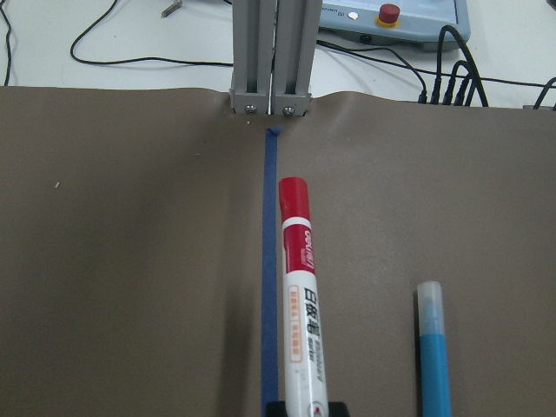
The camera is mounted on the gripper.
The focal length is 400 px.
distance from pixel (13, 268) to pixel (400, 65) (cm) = 54.1
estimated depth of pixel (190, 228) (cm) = 29.3
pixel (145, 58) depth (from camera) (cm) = 56.7
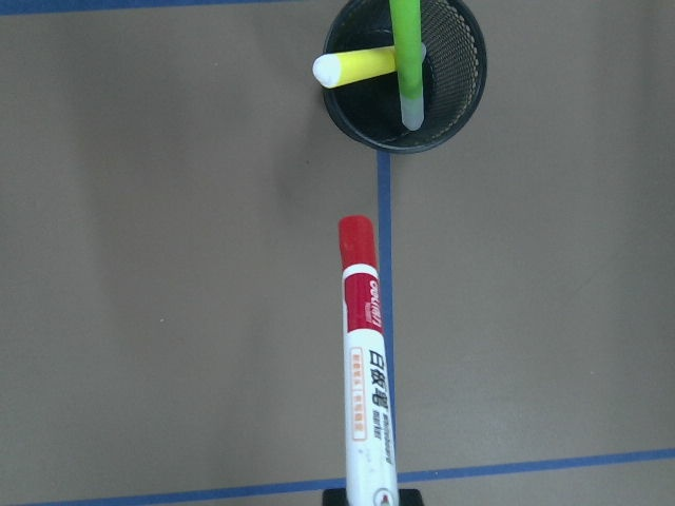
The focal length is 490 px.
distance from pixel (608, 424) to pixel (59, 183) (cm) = 48.9
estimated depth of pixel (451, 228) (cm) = 38.1
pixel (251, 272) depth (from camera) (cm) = 38.1
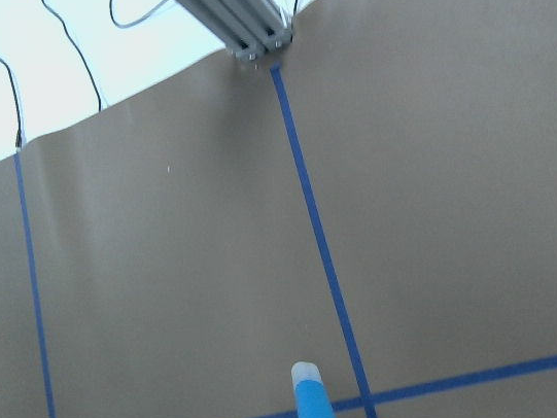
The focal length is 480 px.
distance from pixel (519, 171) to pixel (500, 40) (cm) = 12.2
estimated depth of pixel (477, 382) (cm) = 40.8
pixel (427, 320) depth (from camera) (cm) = 42.9
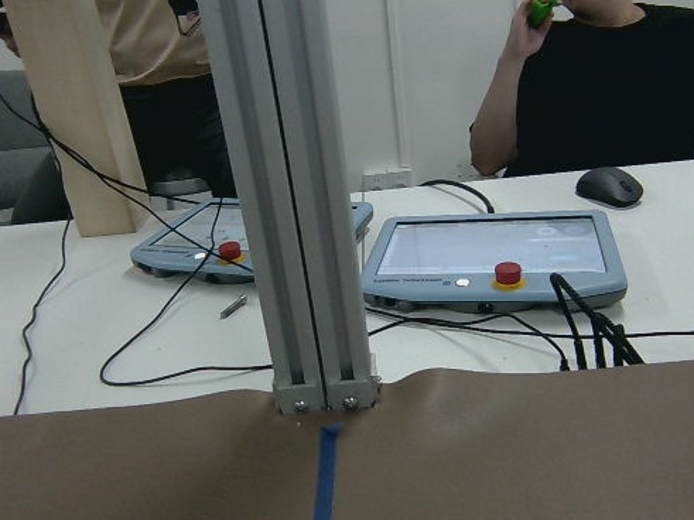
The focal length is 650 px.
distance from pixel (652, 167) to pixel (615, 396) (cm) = 78.5
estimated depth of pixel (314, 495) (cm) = 37.4
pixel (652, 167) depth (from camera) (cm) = 108.2
